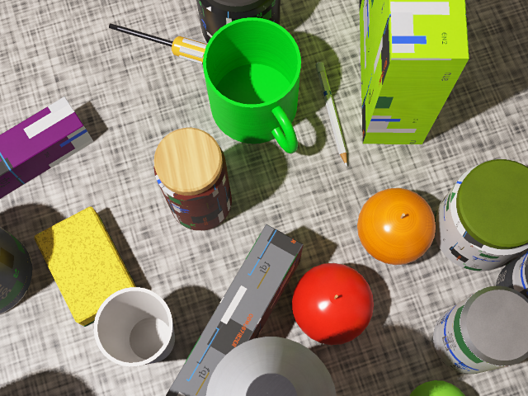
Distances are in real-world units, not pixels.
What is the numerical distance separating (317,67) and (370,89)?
0.100 meters

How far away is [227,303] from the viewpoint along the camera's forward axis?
699mm

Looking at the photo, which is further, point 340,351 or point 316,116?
point 316,116

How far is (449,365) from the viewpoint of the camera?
75.3 cm

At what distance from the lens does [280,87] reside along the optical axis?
0.840m

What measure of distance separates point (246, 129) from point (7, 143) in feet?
0.769

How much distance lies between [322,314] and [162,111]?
11.08 inches

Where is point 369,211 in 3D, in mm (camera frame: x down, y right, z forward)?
(13, 99, 749)

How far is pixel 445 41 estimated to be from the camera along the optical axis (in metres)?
0.634

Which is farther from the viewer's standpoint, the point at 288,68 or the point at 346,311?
the point at 288,68

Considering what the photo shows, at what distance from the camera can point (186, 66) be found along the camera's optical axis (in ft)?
2.795

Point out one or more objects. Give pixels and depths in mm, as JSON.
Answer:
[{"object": "mug", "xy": [252, 77], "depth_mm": 843}, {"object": "cup", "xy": [134, 327], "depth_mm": 772}]

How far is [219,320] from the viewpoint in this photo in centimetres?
69.5

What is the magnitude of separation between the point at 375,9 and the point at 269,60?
14.4 cm

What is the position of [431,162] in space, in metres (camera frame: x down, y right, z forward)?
(-0.036, 0.172, 0.820)

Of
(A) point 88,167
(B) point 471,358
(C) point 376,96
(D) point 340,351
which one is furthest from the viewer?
(A) point 88,167

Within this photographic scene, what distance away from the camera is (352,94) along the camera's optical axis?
0.842 meters

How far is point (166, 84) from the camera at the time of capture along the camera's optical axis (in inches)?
33.32
